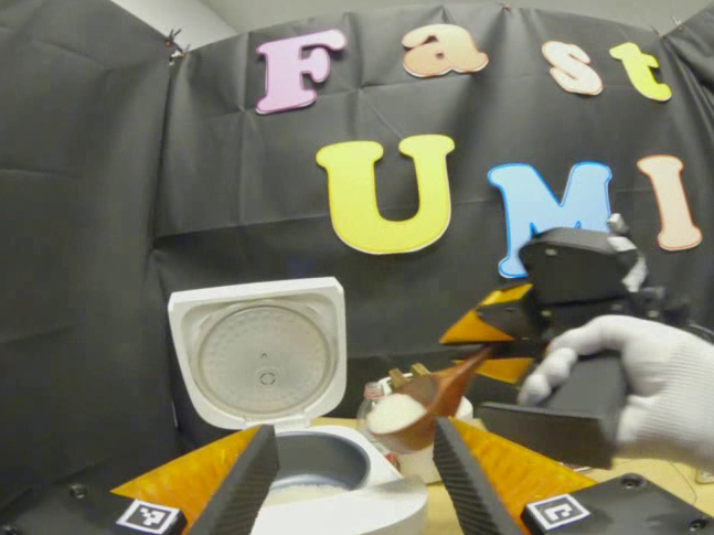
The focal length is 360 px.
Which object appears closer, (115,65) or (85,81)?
(85,81)

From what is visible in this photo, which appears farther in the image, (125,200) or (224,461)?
(125,200)

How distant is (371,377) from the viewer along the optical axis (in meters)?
0.888

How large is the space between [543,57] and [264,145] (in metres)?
0.927

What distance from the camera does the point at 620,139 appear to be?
762mm

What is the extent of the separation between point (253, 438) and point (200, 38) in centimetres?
247.1

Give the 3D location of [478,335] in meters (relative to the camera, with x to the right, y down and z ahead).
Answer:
(0.103, 0.066, 0.282)

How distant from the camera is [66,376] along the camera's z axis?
0.563m

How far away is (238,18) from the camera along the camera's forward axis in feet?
6.047

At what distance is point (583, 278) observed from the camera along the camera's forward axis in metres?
0.191

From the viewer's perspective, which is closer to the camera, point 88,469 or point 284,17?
point 88,469

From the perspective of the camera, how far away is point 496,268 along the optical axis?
2.760 feet

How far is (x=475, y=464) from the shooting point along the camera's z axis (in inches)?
3.93

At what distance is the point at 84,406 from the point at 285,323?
0.615 metres

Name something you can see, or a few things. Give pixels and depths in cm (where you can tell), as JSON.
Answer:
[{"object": "white rice cooker", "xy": [334, 528], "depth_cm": 24.1}, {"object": "wooden spoon", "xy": [426, 394]}]

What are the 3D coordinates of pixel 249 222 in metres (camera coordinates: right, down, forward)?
(-0.292, -0.140, 0.923)

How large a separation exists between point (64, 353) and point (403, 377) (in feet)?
2.486

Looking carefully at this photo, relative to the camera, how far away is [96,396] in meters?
0.629
